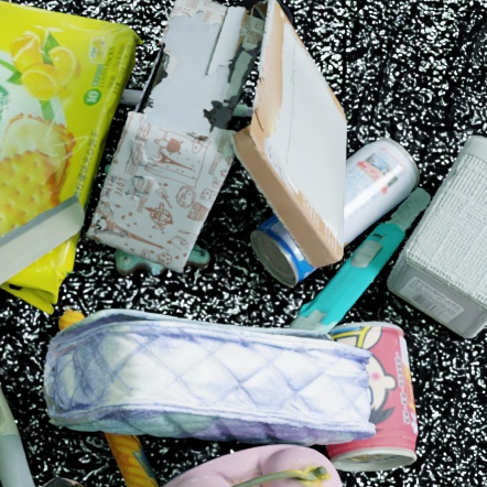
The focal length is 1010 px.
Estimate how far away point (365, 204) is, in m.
0.76
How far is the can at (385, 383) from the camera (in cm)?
72.0
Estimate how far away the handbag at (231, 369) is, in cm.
65.4
